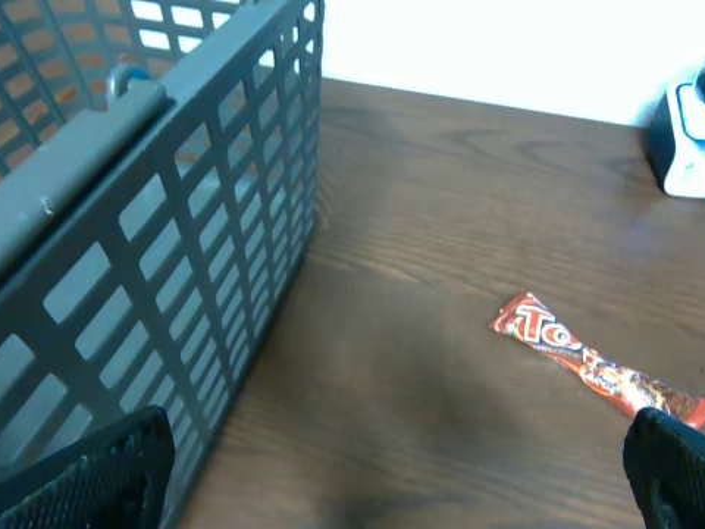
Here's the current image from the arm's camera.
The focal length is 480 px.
<question>How far is it from the fingertips to the grey basket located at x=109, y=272 in m? No need to be exact. Reply in plain English.</question>
<answer>Right now, the grey basket is 0.12 metres from the gripper tips.</answer>
<question>Tell me whether the small orange packet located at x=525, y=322 is left or right of the end effector. Reply in plain English.</question>
<answer>Relative to the gripper, the small orange packet is on the right.</answer>
<question>Ignoring left-right and up-down, how far ahead of the fingers along the tool axis is the small orange packet in m? No need to be exact. Reply in plain English.</question>
<answer>In the gripper's forward direction, the gap from the tips to the small orange packet measures 0.28 metres.</answer>
